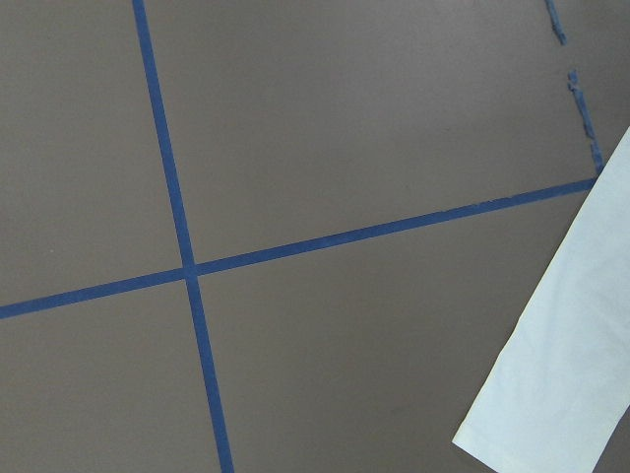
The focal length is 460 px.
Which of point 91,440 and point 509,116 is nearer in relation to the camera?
point 91,440

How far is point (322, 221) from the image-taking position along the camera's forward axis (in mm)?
409

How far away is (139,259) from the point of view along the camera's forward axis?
387 mm

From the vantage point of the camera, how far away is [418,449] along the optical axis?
1.280 feet

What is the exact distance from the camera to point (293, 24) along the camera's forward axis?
432 millimetres

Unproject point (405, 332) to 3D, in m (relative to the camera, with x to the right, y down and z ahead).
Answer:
(0.079, 0.082, 0.403)

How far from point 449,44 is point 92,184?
0.357 m

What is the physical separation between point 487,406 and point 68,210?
398 mm

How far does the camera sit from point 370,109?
0.429m

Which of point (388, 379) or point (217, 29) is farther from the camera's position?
point (217, 29)

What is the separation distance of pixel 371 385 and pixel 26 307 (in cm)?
29.3

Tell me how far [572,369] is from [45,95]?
1.726 ft

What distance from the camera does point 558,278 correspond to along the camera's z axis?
0.424m

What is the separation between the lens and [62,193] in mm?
387

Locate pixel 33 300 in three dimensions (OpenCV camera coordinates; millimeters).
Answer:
(-230, 50, 373)

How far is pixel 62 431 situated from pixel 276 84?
34.3cm

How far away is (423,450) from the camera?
39.0cm

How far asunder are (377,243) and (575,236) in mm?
191

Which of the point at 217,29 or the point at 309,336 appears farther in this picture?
the point at 217,29

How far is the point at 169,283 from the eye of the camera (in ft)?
1.268

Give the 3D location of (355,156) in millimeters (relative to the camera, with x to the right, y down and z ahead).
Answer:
(37, -76, 421)
